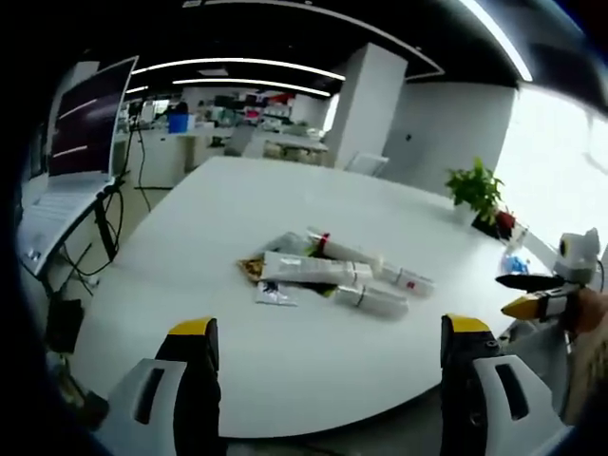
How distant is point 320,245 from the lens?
39.8 centimetres

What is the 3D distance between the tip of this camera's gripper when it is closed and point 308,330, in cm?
15.2

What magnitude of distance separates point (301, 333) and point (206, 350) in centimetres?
19.2

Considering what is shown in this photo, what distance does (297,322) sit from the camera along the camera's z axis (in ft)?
0.847

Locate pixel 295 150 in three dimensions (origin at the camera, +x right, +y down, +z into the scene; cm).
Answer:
(-60.8, -181.6, 410.2)

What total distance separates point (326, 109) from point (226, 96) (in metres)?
3.002

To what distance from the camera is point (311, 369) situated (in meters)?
0.202

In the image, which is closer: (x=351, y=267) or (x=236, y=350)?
(x=236, y=350)

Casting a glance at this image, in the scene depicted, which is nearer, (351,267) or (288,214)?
(351,267)

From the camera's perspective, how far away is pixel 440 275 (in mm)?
437

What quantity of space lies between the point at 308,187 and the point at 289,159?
12.192 ft

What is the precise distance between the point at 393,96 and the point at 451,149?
1128mm

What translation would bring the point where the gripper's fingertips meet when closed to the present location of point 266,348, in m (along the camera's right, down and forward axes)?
(-0.068, 0.090, 0.087)

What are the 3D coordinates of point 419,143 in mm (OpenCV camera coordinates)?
(1528, -1440, 2735)

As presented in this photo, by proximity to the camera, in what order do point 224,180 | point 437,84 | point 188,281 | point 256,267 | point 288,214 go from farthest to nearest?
point 437,84 → point 224,180 → point 288,214 → point 256,267 → point 188,281

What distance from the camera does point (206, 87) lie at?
390.3 cm

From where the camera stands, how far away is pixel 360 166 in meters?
1.339

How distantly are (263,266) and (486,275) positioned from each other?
666 millimetres

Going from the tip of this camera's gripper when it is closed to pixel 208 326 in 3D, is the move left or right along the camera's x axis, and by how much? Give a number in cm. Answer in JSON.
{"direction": "left", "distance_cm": 6.0}

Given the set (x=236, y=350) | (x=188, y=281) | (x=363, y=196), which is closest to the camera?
(x=236, y=350)

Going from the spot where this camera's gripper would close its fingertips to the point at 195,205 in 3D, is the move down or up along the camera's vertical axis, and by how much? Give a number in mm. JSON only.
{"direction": "up", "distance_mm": 126}

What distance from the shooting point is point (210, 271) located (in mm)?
293

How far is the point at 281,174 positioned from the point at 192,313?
0.738 m

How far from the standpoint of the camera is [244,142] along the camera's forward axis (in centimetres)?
176.6

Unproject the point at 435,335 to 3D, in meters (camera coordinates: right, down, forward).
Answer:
(0.190, 0.173, 0.273)

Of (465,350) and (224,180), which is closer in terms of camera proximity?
(465,350)

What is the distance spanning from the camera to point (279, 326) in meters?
0.245
